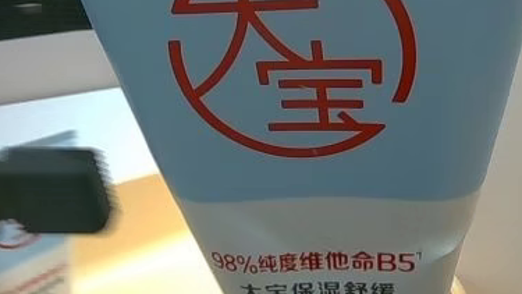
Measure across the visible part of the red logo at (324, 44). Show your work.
True size ≈ 3.6 cm
Opposite edges: (169, 44), (415, 44)
Apparent size = 415 - 169 = 246 px
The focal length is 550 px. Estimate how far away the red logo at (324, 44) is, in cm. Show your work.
Distance from the camera = focal length · true size / apparent size = 550 · 3.6 / 246 = 8.0 cm
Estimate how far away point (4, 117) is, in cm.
66.3
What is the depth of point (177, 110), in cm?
8.8
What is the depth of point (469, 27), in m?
0.078
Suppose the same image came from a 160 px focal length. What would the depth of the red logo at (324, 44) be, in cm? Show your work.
Distance from the camera = focal length · true size / apparent size = 160 · 3.6 / 246 = 2.3 cm
